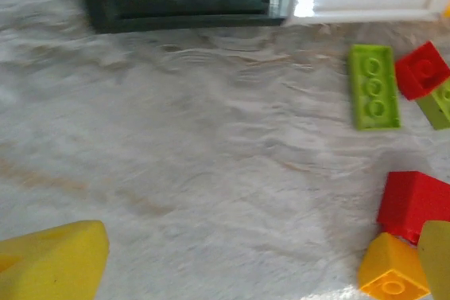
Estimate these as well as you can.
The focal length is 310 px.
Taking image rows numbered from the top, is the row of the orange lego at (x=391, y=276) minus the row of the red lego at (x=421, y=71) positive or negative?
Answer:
Positive.
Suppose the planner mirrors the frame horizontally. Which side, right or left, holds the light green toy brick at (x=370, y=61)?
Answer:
Left.
